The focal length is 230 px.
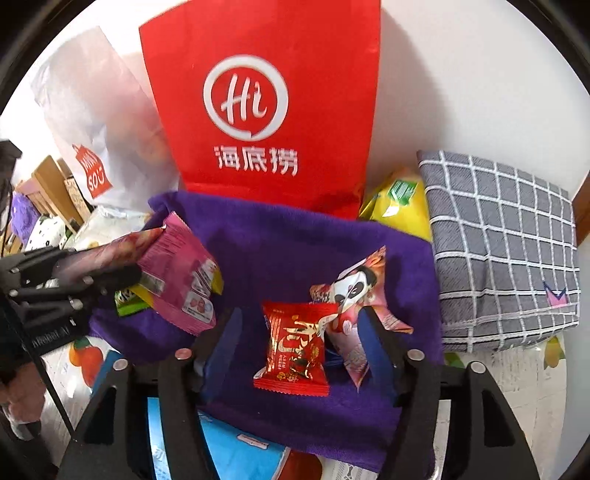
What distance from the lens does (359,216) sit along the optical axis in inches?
9.78

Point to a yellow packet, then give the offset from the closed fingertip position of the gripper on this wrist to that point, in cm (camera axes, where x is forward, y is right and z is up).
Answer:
(401, 199), offset (10.2, 11.3, 9.3)

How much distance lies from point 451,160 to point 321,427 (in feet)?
1.022

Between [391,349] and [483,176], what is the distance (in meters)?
0.268

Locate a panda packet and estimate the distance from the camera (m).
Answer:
(353,292), 0.165 m

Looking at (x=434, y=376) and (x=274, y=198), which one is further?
(x=274, y=198)

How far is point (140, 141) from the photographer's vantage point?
0.217 m

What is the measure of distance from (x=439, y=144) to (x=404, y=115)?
6.3 cm

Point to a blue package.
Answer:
[236,451]

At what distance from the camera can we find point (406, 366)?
0.068 m

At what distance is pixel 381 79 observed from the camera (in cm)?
19.8

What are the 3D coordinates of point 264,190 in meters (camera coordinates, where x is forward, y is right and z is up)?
(0.241, -0.038, 0.067)

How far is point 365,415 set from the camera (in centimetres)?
13.9

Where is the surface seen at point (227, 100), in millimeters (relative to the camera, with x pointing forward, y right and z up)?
(164, -64, 135)

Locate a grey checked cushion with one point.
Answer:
[497,251]

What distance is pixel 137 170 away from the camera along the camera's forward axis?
0.233 m

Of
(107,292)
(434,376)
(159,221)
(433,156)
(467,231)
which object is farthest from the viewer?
(159,221)

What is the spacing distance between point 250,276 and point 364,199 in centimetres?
15.5

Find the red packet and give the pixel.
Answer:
[295, 351]

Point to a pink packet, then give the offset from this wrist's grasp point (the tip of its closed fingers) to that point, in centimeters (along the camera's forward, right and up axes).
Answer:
[177, 273], offset (3.9, -10.2, 1.8)

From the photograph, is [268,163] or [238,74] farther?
[268,163]

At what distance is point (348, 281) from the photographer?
0.583 feet

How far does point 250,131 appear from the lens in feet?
0.613
